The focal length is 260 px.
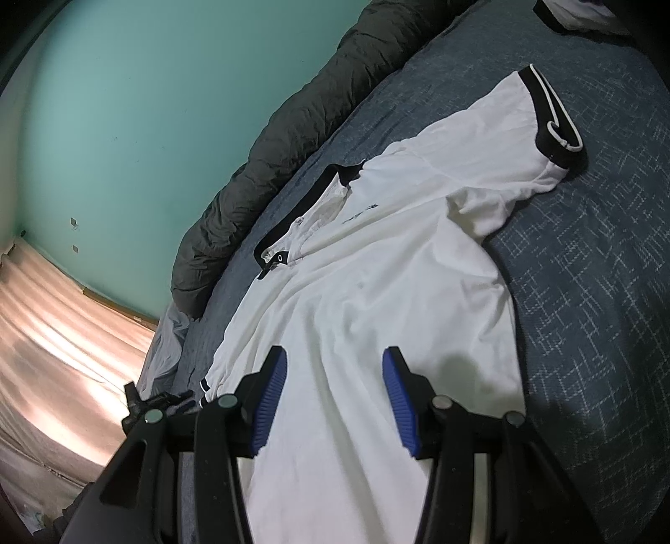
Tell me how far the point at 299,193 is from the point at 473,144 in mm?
494

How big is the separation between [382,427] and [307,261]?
0.239 meters

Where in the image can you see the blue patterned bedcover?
(594, 293)

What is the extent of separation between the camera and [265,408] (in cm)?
8.6

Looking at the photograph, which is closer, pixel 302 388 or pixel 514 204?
pixel 514 204

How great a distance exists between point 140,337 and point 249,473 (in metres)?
2.076

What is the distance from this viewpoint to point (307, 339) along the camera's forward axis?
260mm

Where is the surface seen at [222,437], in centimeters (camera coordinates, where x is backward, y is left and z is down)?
(-6.1, 3.3, 4.5)

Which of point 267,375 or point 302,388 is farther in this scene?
point 302,388

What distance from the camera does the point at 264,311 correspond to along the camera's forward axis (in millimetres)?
400

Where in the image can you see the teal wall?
[125, 125]

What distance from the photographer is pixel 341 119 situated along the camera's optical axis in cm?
63.8

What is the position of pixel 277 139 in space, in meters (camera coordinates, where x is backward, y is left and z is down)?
(-0.722, 0.183, -0.473)

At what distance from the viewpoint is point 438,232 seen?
17.4cm

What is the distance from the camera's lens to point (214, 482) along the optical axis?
0.145 feet

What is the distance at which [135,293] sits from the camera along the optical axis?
1.615 meters

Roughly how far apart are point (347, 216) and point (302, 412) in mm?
233

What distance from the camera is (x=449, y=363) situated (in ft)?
0.450
